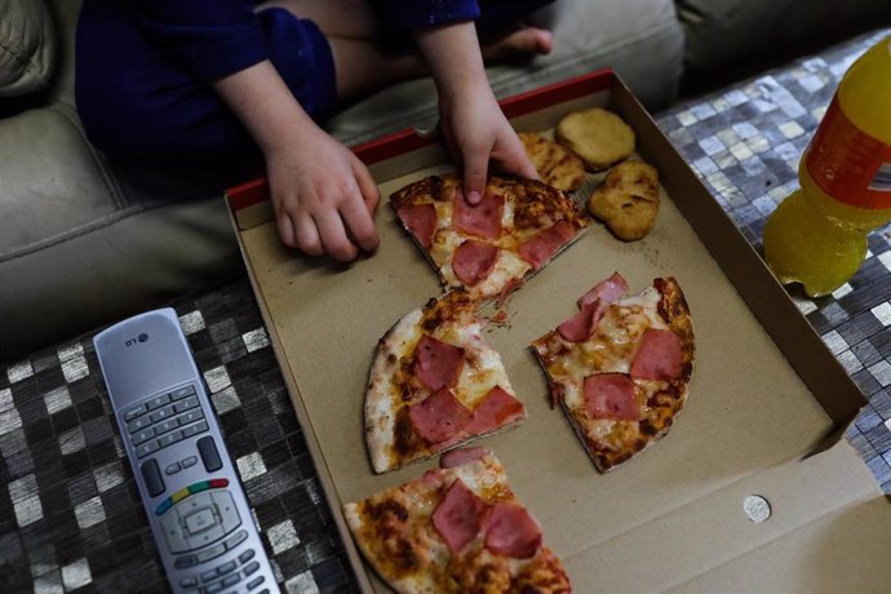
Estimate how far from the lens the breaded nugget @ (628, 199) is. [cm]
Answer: 75.5 centimeters.
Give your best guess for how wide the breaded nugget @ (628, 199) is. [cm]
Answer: 4.7 centimeters.
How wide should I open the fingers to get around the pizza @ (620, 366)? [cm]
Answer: 10.4 centimeters.
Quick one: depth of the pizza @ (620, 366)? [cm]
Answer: 69.3 centimeters.
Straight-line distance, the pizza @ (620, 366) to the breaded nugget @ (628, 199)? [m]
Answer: 0.131 meters.
